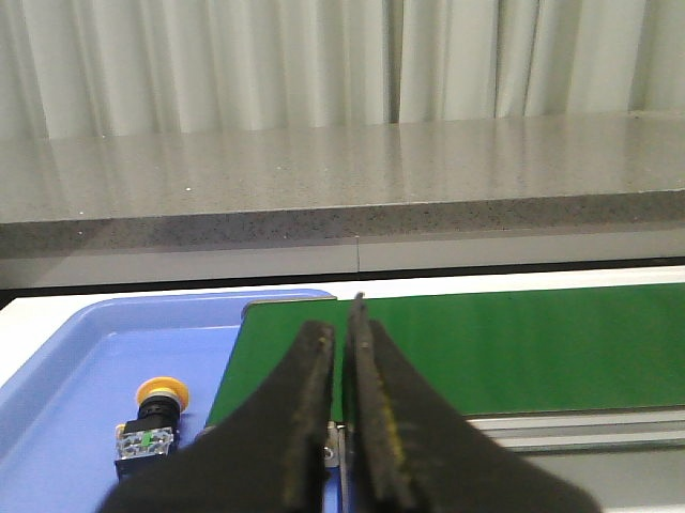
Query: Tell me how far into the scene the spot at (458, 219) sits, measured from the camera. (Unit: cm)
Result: 61.2
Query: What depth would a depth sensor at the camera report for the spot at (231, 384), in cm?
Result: 35.0
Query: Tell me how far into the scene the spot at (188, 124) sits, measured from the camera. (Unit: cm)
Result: 115.7
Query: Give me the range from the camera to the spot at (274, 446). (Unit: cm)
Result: 6.7
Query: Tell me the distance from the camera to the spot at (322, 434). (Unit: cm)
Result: 8.9
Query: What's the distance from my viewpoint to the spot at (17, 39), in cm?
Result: 108.1
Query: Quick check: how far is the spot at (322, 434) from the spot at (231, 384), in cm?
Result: 27.9
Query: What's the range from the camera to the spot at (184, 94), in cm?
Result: 113.5
